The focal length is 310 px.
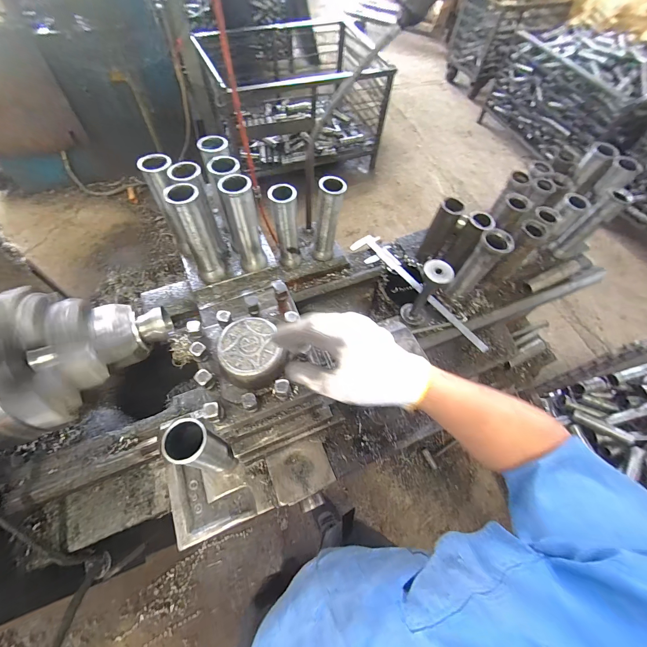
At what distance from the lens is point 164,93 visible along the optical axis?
5.468 feet

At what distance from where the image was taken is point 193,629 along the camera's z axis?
105.7 cm

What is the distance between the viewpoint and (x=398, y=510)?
125.6 cm

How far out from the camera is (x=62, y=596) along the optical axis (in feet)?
1.82

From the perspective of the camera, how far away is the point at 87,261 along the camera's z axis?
5.595ft

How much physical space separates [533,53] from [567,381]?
2086 mm

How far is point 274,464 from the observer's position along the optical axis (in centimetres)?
50.3

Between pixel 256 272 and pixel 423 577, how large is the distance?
554 mm

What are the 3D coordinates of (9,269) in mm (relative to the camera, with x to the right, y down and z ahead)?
(-748, -129, 728)

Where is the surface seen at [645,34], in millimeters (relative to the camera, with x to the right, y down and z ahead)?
(1798, -1616, 1712)

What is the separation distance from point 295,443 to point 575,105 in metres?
2.39

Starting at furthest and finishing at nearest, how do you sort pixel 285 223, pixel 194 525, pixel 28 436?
pixel 285 223 → pixel 194 525 → pixel 28 436

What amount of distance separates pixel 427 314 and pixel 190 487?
57.6 cm

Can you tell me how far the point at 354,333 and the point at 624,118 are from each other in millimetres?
2722

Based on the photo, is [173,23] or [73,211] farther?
[73,211]

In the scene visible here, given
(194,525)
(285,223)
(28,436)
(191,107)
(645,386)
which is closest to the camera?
(28,436)

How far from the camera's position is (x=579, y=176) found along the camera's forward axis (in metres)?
0.77

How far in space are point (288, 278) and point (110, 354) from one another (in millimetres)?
384

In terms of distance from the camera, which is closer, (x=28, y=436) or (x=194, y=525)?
(x=28, y=436)

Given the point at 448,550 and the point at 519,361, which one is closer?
the point at 448,550

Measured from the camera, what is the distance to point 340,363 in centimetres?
29.7

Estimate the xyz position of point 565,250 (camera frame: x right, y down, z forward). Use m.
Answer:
(0.637, -0.192, 0.808)

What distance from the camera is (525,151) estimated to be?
2.16 meters
